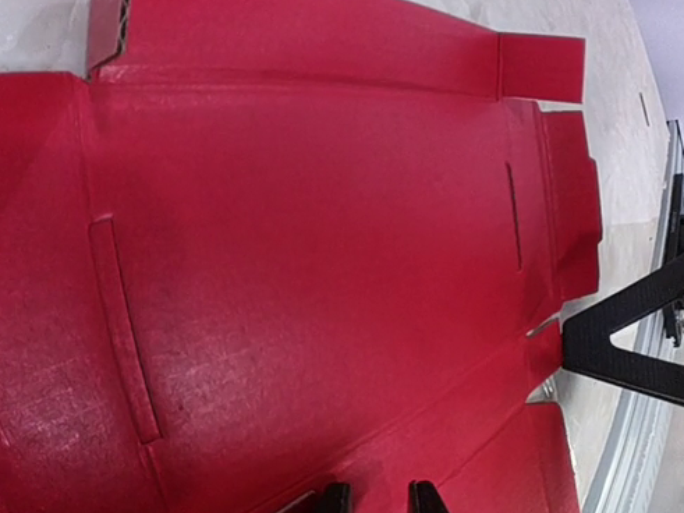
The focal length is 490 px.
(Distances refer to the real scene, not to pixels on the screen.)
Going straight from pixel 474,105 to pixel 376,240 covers 6 cm.
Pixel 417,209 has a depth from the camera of 12 cm.
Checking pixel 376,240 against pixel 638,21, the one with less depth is pixel 376,240.
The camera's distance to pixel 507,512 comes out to 14 cm.
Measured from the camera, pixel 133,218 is 7 cm away.
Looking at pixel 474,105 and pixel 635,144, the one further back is pixel 635,144.
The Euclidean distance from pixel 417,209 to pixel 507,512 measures 11 cm.
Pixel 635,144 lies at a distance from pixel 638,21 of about 25 cm.
